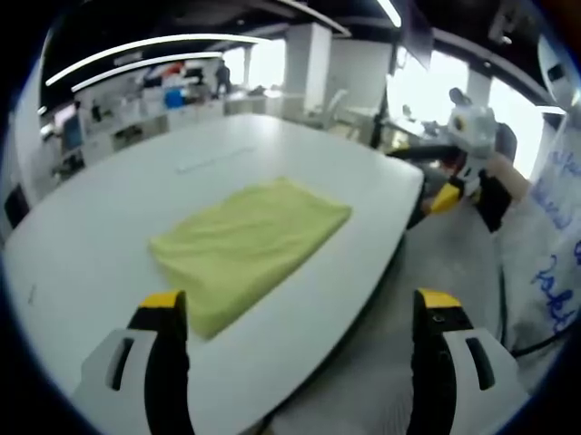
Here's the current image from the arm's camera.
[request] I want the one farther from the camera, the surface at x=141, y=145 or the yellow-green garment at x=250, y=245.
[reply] the surface at x=141, y=145
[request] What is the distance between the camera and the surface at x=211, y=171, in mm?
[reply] 517 mm
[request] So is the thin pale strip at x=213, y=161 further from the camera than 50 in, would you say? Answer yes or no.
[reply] no
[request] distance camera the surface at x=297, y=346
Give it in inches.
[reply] 7.7 in
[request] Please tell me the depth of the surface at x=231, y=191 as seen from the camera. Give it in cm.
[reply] 44.2 cm
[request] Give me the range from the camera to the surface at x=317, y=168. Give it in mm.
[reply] 587 mm
